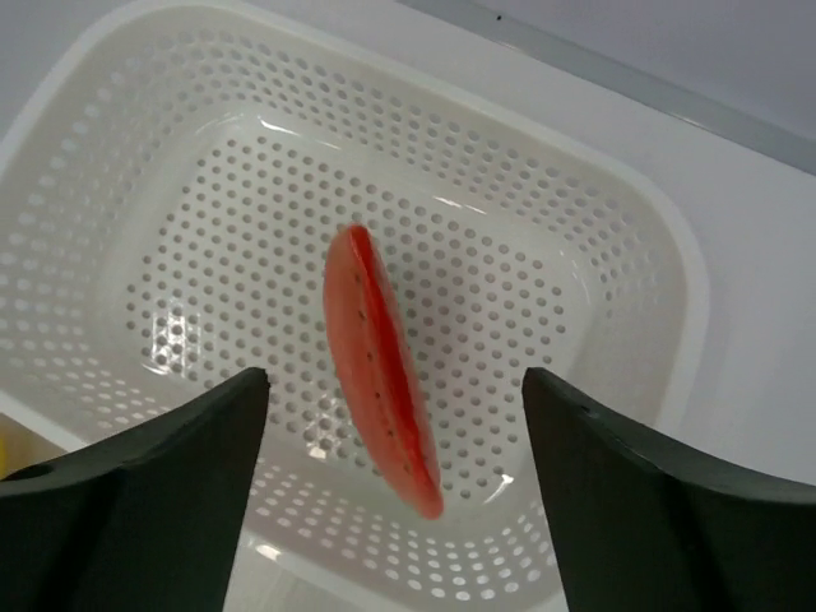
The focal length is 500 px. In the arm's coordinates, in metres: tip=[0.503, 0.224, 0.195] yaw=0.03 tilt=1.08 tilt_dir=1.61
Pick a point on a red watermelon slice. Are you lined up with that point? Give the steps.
Red watermelon slice: pixel (375, 347)
Spot straight below the gripper: (402, 397)
Gap right in the image ≈ -0.011 m
Gap up in the image ≈ 0.018 m
Image right, in the arm's axes = (cos(yaw), sin(yaw)) = (cos(0.03), sin(0.03)) = (1.000, 0.030)
Image up, in the arm's axes = (-sin(yaw), cos(yaw)) = (-0.030, 1.000)
Move = gap right × image right + gap up × image up = -0.011 × (1.000, 0.030) + 0.018 × (-0.030, 1.000) = (-0.012, 0.018) m
Target = tip + move = (0.503, 0.224) + (-0.012, 0.018) = (0.491, 0.242) m
Length of the move = √((-0.012)² + 0.018²) = 0.022 m
Lined up (within 0.02 m)? 0.022 ≥ 0.02, so no
